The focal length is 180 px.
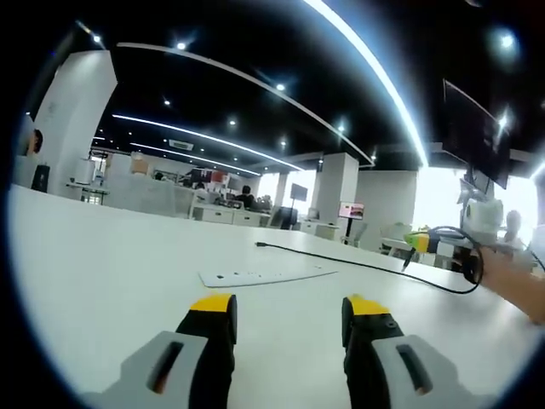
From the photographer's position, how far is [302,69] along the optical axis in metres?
1.997

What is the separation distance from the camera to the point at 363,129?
10.523ft

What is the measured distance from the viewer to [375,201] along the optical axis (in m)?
4.936

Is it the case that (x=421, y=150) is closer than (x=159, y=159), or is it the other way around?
(x=421, y=150)

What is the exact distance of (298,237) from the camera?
0.902m

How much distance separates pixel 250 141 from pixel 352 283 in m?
5.304

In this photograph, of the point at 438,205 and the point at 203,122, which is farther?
the point at 203,122

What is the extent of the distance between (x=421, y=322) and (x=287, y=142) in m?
5.060

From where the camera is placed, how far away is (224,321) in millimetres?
79

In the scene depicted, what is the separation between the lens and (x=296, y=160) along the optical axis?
5.869 m

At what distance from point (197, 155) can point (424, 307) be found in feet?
20.791

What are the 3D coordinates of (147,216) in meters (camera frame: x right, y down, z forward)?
(-0.559, 0.024, 0.571)

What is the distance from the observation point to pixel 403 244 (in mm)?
1661

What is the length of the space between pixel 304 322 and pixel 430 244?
235 mm

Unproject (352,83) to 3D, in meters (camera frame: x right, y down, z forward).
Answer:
(0.993, -1.875, 2.040)

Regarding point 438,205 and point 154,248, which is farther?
point 438,205

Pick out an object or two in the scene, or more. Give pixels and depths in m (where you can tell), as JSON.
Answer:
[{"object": "flat port strip", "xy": [264, 276], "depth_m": 0.288}, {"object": "black data cable", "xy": [358, 264]}, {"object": "white desk", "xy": [102, 264]}]

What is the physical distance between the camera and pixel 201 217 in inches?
79.08
